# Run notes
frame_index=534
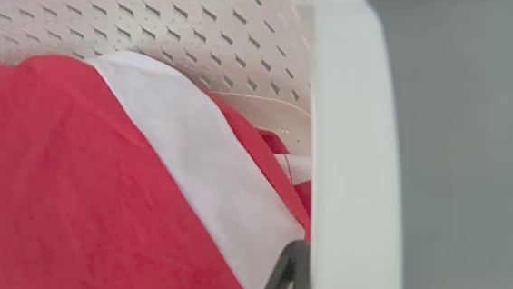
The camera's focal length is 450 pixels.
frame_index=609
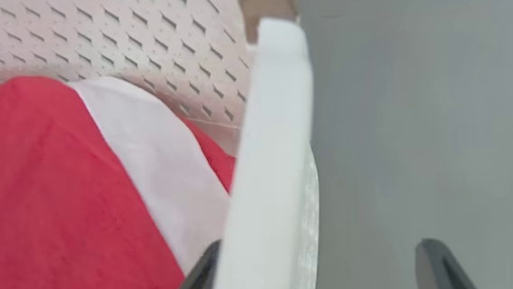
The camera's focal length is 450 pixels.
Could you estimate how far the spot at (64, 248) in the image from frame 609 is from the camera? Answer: The depth is 16.7 centimeters.
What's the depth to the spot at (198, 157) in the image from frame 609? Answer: Estimated at 18.2 centimeters.
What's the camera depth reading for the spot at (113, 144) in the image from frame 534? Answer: Somewhere near 17.0 centimeters.
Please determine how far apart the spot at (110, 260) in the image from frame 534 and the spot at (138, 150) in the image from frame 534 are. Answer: Just about 3.9 centimeters.
